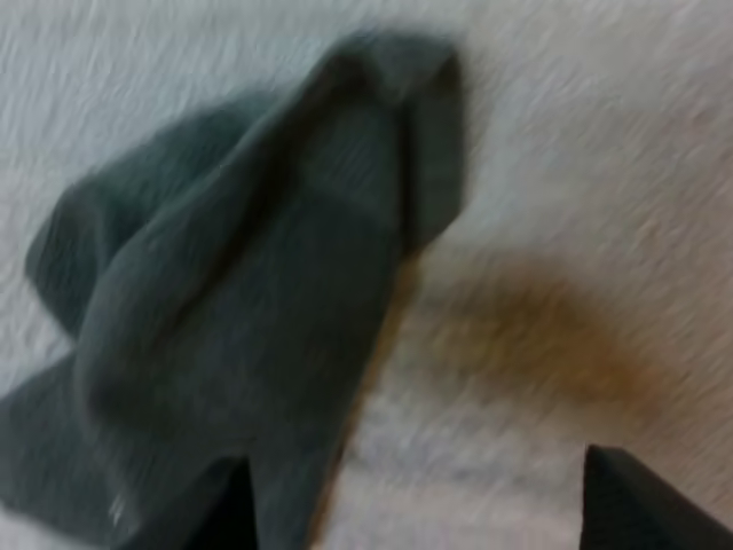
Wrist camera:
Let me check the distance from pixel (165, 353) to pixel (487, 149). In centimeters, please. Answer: roughly 15.0 centimeters
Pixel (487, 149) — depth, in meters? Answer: Around 0.285 meters.
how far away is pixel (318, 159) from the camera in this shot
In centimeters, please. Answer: 26.8 centimeters or so.
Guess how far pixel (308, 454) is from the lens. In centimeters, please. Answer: It's roughly 27.8 centimeters from the lens.
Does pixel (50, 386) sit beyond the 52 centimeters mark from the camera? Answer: No.
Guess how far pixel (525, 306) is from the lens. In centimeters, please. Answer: 28.2 centimeters, roughly.
